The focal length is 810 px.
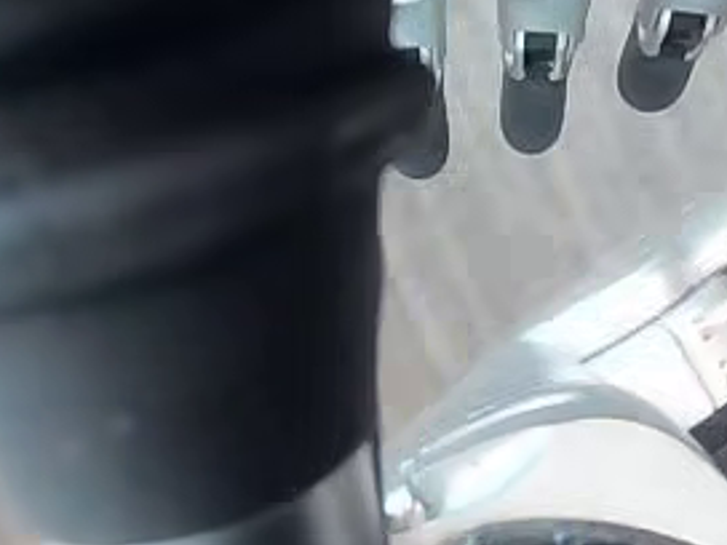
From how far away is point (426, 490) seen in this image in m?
0.14

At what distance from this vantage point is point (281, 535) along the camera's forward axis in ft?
0.22

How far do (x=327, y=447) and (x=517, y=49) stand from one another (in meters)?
0.18

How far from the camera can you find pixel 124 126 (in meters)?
0.05

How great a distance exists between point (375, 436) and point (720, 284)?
8.11 inches

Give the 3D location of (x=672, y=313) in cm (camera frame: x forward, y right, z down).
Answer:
(24.5, 9.7, 1.3)

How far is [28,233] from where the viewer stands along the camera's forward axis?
0.182ft

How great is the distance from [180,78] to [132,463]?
0.03 m

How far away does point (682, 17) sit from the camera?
194mm

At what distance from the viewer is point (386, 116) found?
6.6 cm

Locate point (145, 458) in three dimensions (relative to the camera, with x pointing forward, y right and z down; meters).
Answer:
(0.063, -0.016, 0.014)

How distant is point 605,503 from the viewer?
12.6 centimetres

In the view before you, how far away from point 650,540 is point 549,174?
0.46 metres

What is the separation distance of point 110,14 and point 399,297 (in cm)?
55.4

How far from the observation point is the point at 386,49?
6.4 centimetres

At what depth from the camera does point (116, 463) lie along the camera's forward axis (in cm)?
6.3

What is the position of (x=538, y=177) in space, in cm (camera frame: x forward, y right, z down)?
(55.8, 12.2, -6.6)
